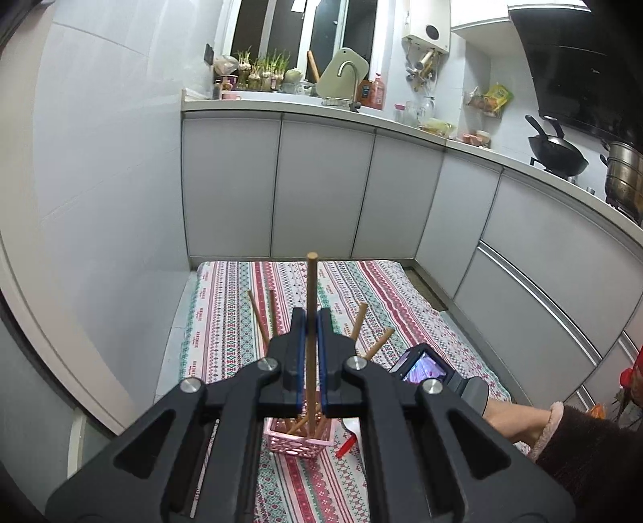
pink perforated basket visible - yes
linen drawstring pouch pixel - linen drawstring pouch not visible
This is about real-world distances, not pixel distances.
the spot at pixel (107, 224) / the spot at pixel (125, 184) distance - 116 mm
